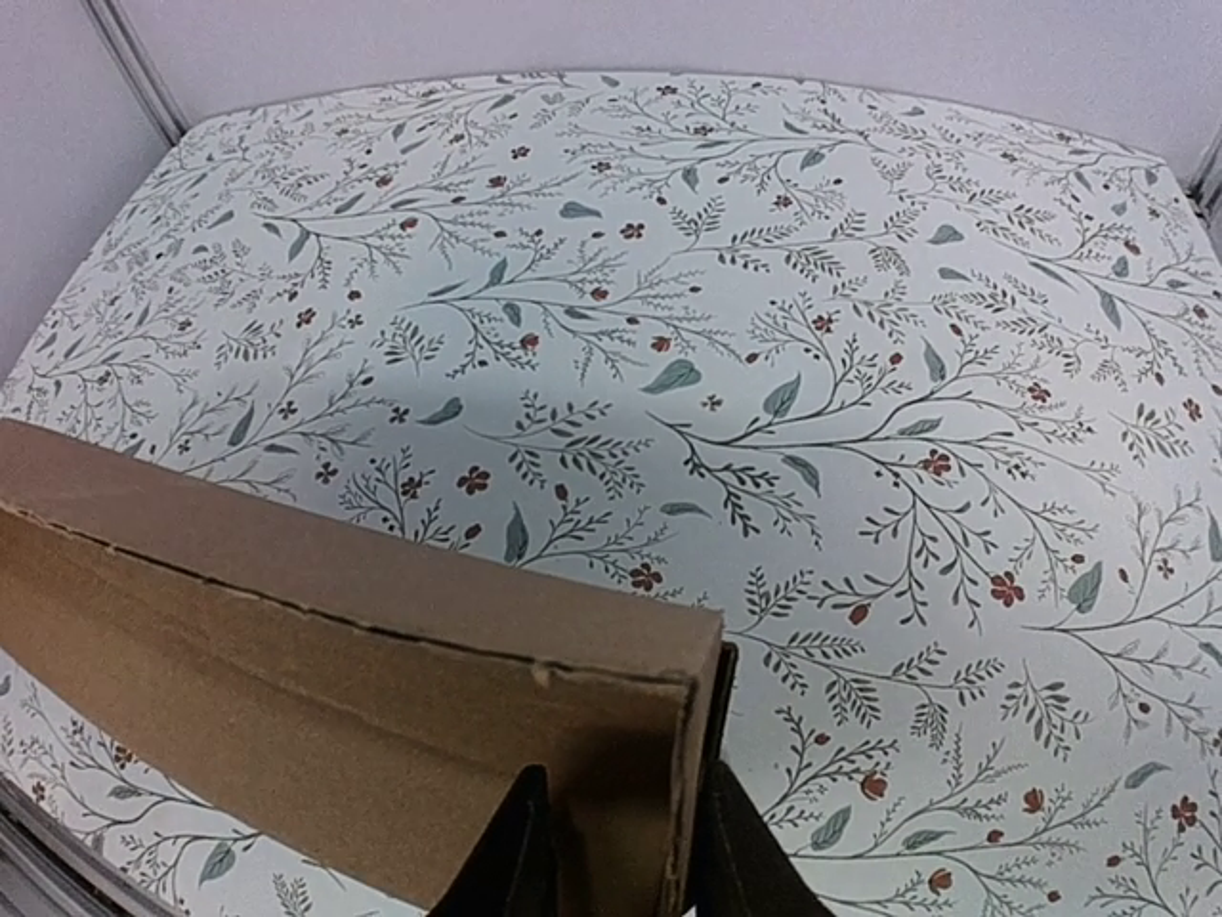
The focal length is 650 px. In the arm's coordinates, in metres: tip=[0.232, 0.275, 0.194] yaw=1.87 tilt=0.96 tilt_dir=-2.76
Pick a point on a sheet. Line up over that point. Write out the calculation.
Sheet: at (846, 367)
Where the gripper would land: (621, 790)
Offset right in the image ≈ 0.108 m
Offset up in the image ≈ 0.212 m
Image right, in the arm's axes = (cos(yaw), sin(yaw)) = (cos(1.87), sin(1.87)) = (-0.295, 0.956)
Image up, in the arm's axes = (-sin(yaw), cos(yaw)) = (-0.956, -0.295)
Move = offset right × image right + offset up × image up = 0.108 × (-0.295, 0.956) + 0.212 × (-0.956, -0.295) = (-0.235, 0.041) m
New position = tip + move = (0.232, 0.275) + (-0.235, 0.041) = (-0.003, 0.316) m
Length of the move = √((-0.235)² + 0.041²) = 0.239 m
Lined up to begin with (within 0.02 m)? 0.239 ≥ 0.02, so no
